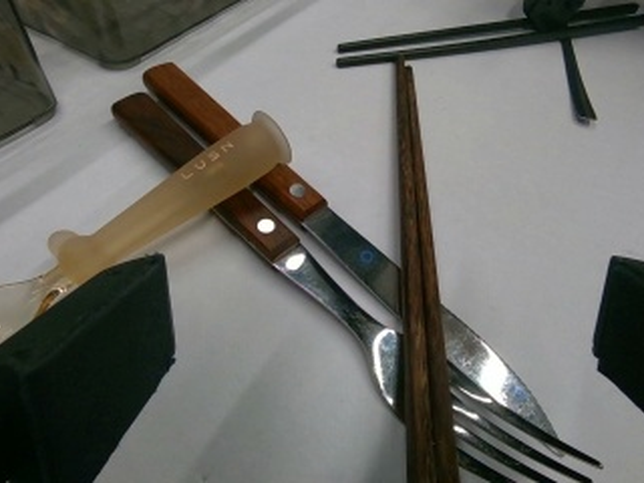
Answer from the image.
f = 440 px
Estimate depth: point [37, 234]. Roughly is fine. 0.15 m.
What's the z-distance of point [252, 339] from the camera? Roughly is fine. 0.13 m.
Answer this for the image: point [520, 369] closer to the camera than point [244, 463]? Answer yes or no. No.
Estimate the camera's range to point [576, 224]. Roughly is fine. 0.18 m.
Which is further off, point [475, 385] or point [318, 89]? Point [318, 89].
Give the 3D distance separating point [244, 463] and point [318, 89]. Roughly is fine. 0.17 m.
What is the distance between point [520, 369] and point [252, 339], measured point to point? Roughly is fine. 0.08 m.
